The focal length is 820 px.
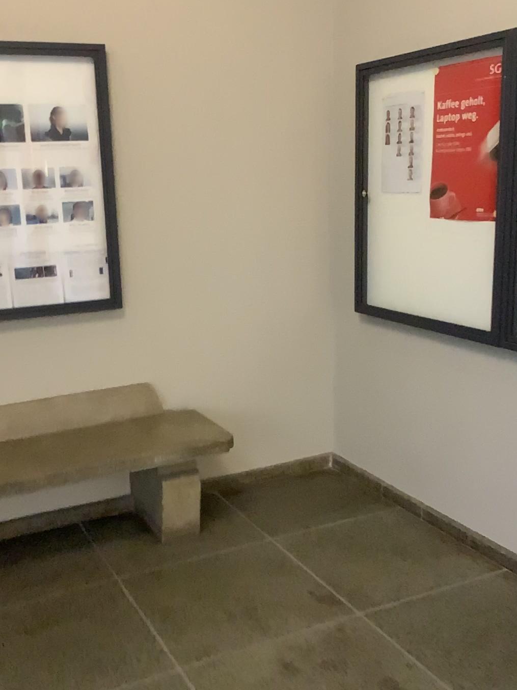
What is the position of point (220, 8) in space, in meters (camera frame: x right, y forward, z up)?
(-0.17, 3.66, 1.52)

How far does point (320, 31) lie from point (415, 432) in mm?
1947

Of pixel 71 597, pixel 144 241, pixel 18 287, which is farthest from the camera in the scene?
pixel 144 241

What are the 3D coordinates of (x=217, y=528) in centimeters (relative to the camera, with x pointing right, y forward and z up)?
(-18, 363, -82)

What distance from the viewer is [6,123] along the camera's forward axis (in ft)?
10.9

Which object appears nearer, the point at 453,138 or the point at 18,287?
the point at 453,138

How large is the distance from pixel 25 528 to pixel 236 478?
1062 millimetres

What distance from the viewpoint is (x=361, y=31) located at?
3.70 m

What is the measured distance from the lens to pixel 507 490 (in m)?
3.20

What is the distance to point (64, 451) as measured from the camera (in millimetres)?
3346

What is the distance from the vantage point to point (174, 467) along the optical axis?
3434 mm

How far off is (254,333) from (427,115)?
1324 millimetres

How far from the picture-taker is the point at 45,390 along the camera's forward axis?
3.61 metres

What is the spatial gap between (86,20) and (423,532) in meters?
2.60

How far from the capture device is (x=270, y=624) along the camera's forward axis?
2.85 metres

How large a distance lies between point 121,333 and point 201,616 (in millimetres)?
1376

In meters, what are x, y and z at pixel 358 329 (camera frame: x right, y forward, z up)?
(0.49, 4.01, 0.07)

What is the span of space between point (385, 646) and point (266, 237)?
6.61 ft

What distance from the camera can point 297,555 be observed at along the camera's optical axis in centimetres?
336

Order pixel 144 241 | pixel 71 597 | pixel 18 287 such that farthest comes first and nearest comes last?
pixel 144 241, pixel 18 287, pixel 71 597

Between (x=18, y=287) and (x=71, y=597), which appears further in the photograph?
(x=18, y=287)

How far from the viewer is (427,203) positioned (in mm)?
3421
